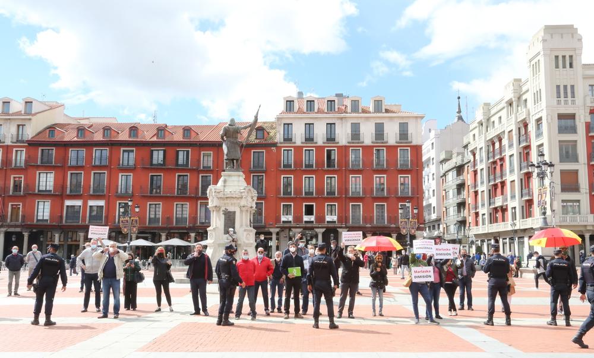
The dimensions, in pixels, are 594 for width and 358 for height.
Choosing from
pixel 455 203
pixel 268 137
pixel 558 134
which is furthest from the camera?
pixel 455 203

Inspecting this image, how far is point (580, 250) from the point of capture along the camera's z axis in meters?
47.6

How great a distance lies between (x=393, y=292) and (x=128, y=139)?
43.2 m

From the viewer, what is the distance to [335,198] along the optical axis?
55812 millimetres

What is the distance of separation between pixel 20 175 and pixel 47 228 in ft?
21.8

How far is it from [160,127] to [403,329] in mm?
50354

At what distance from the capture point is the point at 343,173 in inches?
2216

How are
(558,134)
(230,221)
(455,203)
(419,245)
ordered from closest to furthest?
(419,245), (230,221), (558,134), (455,203)

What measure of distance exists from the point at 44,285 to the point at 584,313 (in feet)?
43.3

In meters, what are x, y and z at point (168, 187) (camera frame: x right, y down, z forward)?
(-13.25, 0.83, 56.41)

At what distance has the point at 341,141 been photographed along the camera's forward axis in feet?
187

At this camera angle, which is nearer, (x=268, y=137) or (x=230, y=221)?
(x=230, y=221)

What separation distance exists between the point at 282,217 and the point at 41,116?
28.5 meters

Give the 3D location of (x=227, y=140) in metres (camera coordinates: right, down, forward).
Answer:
(-3.25, -1.80, 25.58)

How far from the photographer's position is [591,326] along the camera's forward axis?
9.32 metres

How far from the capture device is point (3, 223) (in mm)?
54750

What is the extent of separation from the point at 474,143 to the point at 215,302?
56541 mm

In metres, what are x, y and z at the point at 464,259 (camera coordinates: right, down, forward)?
(4.62, 2.22, 15.02)

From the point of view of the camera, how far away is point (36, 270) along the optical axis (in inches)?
462

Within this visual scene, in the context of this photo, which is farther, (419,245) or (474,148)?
(474,148)

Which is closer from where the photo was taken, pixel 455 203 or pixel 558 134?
pixel 558 134

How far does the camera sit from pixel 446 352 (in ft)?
28.9

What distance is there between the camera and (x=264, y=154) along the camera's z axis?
5728 cm
